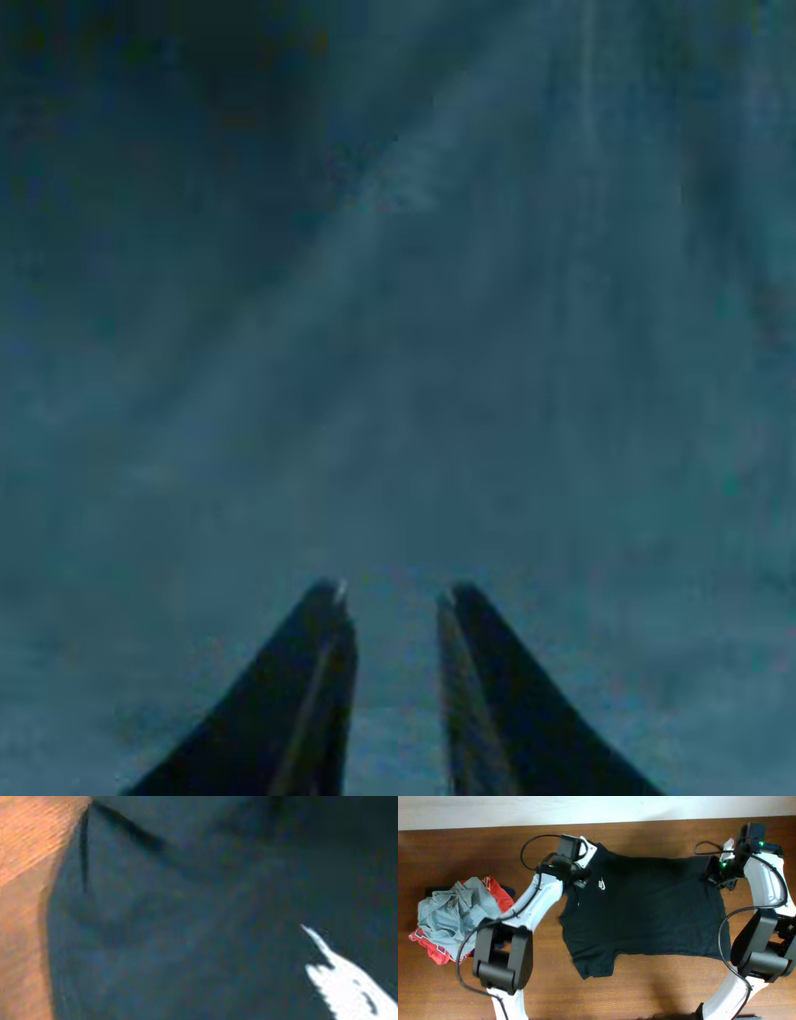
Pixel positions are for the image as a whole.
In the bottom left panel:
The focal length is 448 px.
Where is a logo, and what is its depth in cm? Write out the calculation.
Location: (352, 996)
Edge pixels: (325, 1004), (362, 967)
Apparent size = sqrt((362 - 325)^2 + (1004 - 967)^2) = 52 px
Real size: about 2.2 cm
Distance from the camera = focal length * real size / apparent size = 448 * 2.2 / 52 = 19.0 cm
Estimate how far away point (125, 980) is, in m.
0.199
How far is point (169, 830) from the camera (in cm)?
21.2
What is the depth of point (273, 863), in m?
0.203
